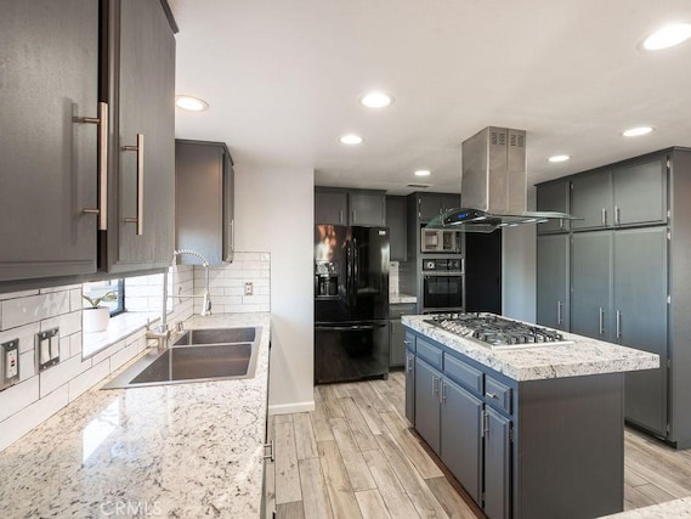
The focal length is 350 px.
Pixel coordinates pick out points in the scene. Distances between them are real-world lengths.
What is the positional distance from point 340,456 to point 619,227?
2932 mm

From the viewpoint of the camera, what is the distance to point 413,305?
14.5ft

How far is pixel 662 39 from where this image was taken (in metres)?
1.26

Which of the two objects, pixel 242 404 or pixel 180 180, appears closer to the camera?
pixel 242 404

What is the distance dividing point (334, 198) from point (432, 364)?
2.36 metres

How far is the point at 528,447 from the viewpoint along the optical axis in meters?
1.63

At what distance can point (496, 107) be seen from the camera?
74.5 inches

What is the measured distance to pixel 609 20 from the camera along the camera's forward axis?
1.17 meters

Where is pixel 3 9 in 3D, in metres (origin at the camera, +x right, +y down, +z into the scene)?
(-0.47, -0.34, 0.50)

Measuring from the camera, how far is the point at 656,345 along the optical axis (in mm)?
2638

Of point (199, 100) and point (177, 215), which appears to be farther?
point (177, 215)

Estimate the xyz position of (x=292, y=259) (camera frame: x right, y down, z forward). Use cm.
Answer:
(-49, 0, 333)

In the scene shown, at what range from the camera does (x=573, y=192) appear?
11.1 ft

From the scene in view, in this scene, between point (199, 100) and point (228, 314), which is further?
point (228, 314)

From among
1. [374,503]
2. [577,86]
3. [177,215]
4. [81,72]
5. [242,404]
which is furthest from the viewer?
[177,215]

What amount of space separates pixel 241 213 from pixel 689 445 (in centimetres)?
405

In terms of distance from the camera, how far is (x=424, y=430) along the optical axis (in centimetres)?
260

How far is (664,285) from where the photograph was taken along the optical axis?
8.44ft

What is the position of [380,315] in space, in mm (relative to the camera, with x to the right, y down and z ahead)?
(414, 644, 4049)

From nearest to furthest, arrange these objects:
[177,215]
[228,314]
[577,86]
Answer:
[577,86] < [177,215] < [228,314]

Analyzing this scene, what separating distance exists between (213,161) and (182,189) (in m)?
0.29

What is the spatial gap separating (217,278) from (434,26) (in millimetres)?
2650

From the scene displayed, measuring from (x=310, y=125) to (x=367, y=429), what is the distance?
7.86 ft
